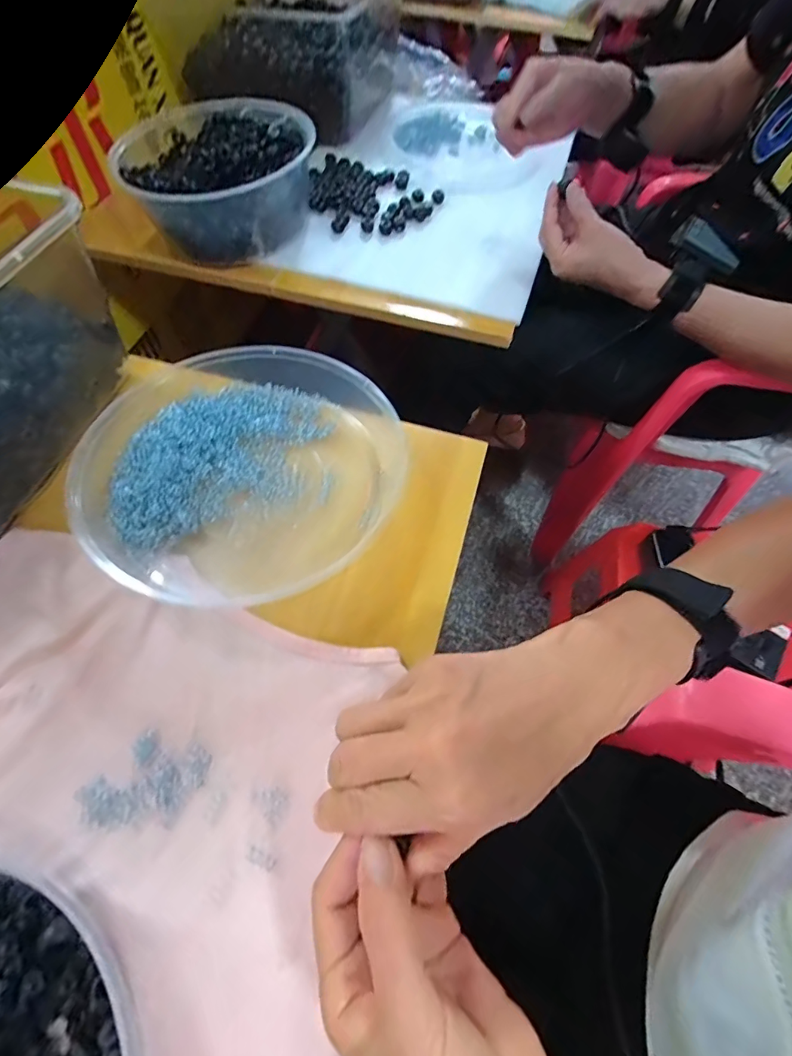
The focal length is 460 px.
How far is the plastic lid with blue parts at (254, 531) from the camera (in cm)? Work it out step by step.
Endpoints: (67, 475), (406, 475)
Physical size ~ 26.4 cm
Apparent size = 406 - 67 = 339 px
Depth = focal length * physical size / apparent size = 460 * 26.4 / 339 = 35.8 cm
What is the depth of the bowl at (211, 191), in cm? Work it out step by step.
Endpoints: (108, 168), (308, 168)
Physical size ~ 24.7 cm
Apparent size = 308 - 108 = 200 px
Depth = focal length * physical size / apparent size = 460 * 24.7 / 200 = 56.8 cm
